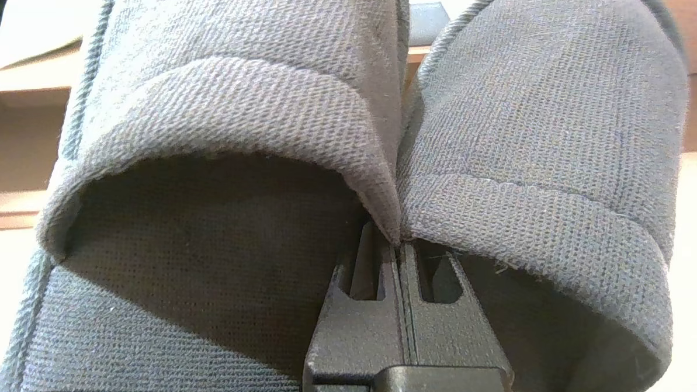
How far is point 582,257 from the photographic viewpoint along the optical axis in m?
0.097

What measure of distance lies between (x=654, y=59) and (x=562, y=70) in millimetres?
42

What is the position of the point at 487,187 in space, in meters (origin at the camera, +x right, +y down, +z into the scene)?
(0.042, -0.003, 0.113)

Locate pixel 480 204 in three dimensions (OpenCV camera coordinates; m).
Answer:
(0.039, 0.002, 0.110)

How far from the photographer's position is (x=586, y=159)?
0.114 meters

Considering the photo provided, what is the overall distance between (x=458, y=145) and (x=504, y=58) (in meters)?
0.042

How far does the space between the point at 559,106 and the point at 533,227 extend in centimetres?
4.8

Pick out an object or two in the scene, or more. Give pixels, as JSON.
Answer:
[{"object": "slippers", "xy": [243, 124]}]

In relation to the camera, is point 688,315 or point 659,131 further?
point 688,315

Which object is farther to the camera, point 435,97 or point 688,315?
point 688,315

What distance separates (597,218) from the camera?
0.104 metres

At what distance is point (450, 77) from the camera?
145 mm

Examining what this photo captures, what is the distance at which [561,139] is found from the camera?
11.8 cm

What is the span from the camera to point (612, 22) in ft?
0.464

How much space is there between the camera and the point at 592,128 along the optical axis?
4.72 inches

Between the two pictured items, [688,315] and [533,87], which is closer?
[533,87]

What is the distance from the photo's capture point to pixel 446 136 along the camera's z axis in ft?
0.420

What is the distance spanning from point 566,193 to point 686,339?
0.897 m
